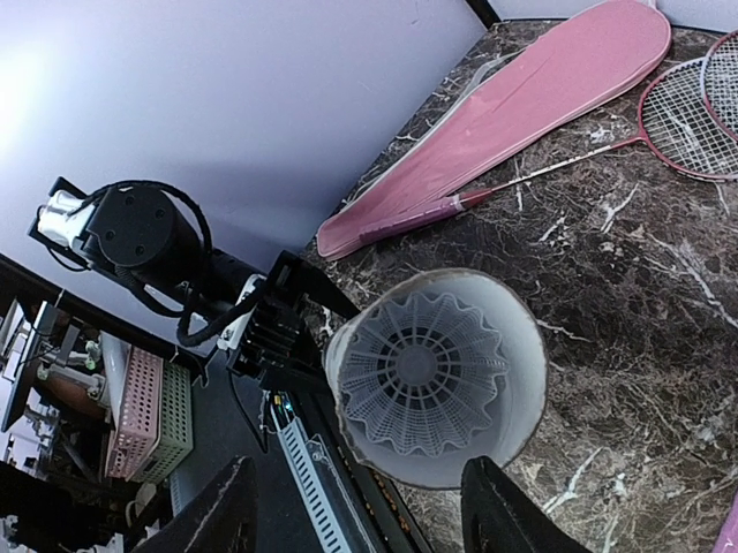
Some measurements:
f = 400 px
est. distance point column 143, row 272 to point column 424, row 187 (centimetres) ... 44.1
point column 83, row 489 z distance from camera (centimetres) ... 223.1
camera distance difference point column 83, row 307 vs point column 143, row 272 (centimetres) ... 42.3
